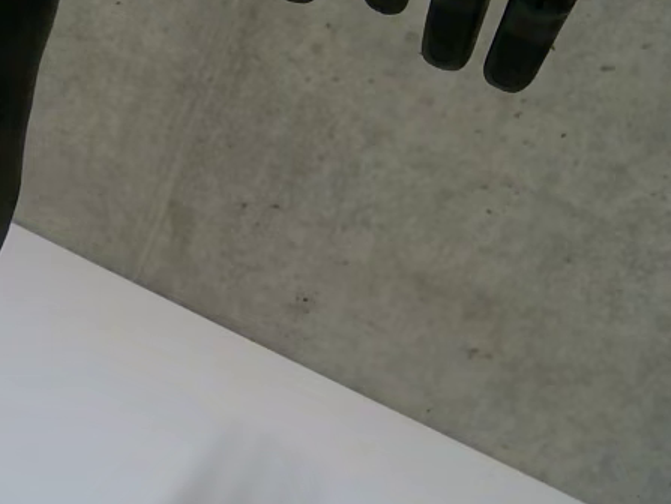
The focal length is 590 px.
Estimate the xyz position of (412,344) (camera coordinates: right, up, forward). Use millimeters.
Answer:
(88, -107, 715)

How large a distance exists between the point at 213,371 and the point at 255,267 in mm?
143

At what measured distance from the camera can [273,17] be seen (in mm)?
651

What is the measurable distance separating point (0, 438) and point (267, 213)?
14.85 inches

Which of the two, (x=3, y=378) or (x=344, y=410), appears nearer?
(x=3, y=378)

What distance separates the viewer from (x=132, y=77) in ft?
2.25

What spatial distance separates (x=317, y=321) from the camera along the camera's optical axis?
0.72 metres

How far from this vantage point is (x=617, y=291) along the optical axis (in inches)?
26.50

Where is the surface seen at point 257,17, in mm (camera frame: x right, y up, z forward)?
(-89, 268, 653)

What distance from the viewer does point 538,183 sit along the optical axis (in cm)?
65.7

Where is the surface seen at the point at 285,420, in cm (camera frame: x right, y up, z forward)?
(-5.1, -17.0, 60.7)

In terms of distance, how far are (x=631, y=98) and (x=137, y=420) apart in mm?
575

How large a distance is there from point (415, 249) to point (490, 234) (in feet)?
0.27

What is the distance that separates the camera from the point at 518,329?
0.69 meters

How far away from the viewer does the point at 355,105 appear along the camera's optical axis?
66.2 centimetres

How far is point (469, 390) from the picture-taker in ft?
2.36

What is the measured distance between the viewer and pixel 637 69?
2.036 ft

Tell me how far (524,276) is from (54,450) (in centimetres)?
50.1

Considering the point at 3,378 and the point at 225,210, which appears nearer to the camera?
the point at 3,378

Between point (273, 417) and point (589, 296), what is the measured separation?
365 mm
